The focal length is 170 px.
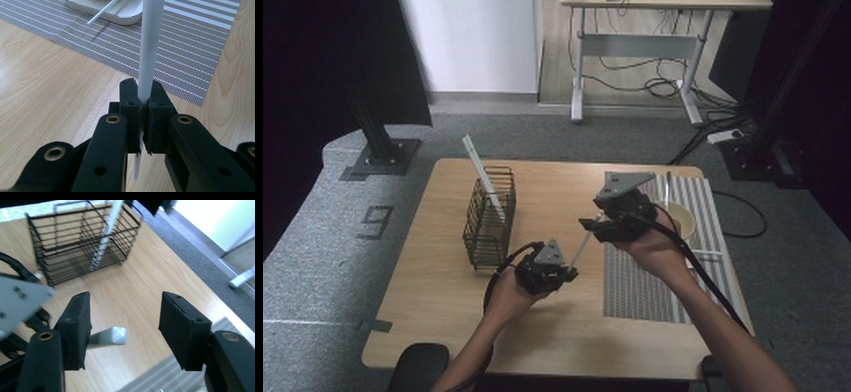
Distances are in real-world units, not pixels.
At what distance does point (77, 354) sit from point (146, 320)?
1.069ft

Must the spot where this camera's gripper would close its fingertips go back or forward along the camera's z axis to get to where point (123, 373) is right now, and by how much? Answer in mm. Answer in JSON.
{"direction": "forward", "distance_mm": 204}

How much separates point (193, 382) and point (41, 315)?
30.6 cm

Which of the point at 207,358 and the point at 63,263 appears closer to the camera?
the point at 207,358

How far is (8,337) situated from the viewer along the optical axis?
0.18 metres

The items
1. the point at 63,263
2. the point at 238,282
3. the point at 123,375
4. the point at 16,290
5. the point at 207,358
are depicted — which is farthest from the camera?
the point at 238,282

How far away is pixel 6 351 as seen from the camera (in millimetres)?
177

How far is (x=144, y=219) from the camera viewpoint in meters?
1.73

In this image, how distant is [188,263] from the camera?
153.8cm

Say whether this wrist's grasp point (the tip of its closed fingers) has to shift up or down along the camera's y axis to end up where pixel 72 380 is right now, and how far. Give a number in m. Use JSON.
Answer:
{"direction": "down", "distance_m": 0.137}

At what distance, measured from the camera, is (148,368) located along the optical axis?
335 mm

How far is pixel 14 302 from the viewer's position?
12.8 centimetres

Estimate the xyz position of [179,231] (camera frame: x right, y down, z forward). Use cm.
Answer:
(50.3, -63.6, 176.7)

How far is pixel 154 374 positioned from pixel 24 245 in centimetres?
41.7

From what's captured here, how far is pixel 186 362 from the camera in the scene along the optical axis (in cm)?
7.9

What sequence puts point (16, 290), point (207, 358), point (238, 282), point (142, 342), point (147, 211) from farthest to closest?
point (147, 211) → point (238, 282) → point (142, 342) → point (16, 290) → point (207, 358)

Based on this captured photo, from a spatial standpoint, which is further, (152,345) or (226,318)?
(226,318)

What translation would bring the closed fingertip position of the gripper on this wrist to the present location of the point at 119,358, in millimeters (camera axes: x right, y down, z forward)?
(-13, 113, 216)

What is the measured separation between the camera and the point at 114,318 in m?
0.37

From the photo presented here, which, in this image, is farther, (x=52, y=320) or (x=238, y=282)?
(x=238, y=282)

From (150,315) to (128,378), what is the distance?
14.5 centimetres

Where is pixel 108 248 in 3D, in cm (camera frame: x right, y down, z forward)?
(-5.5, -13.0, 47.3)

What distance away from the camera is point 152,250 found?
20.62 inches

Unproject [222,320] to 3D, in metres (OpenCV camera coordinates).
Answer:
(0.233, 0.060, 0.451)

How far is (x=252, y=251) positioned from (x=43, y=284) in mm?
1947

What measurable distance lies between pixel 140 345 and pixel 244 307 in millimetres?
1384

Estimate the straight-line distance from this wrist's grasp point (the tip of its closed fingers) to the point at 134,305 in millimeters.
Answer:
291
